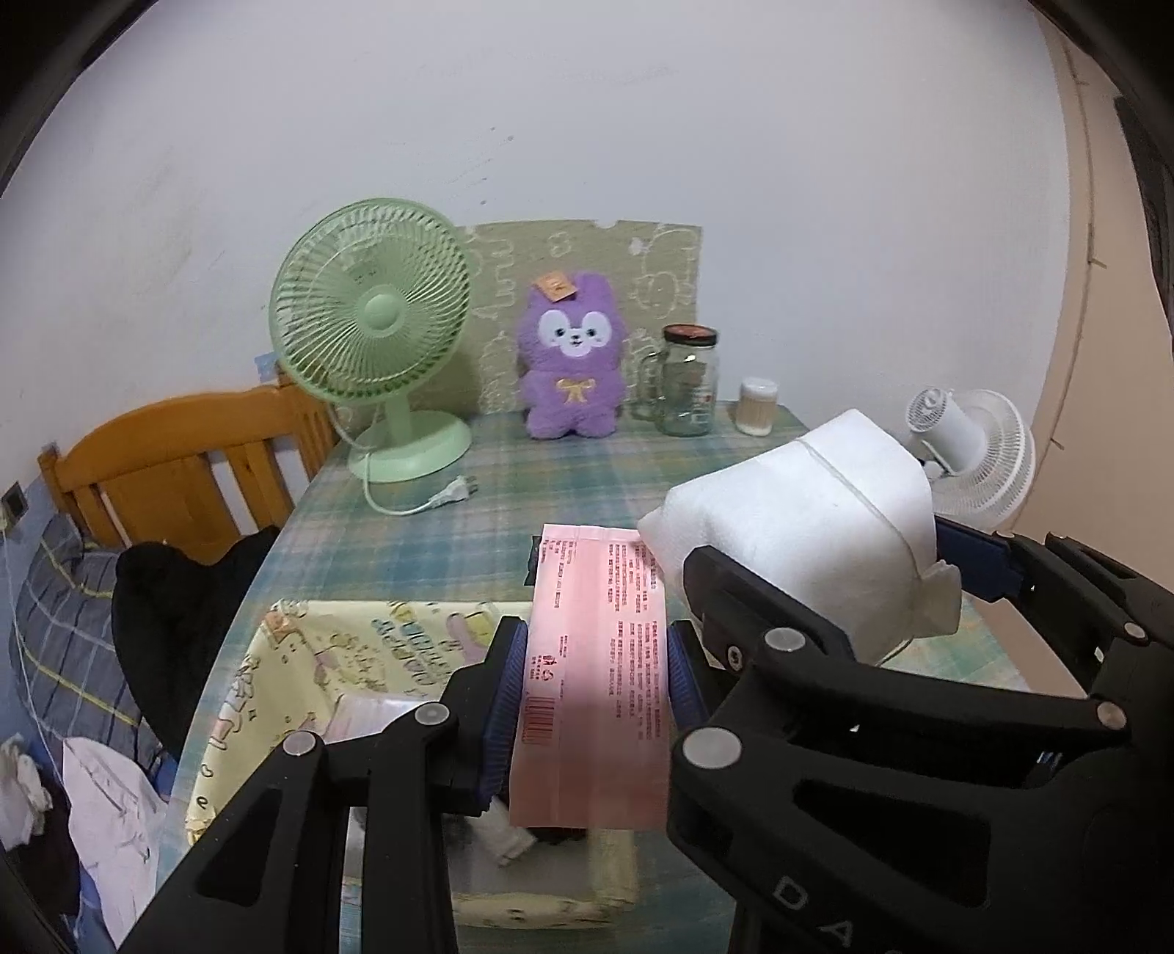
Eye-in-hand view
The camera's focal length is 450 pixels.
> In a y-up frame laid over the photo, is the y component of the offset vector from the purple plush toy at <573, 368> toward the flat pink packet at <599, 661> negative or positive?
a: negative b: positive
a
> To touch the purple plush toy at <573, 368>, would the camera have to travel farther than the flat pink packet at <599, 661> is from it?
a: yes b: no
a
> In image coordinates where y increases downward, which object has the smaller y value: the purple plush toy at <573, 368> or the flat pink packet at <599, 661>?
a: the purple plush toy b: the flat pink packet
a
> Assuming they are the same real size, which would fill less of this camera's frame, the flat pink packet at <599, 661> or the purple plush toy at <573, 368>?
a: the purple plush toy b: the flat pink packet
a
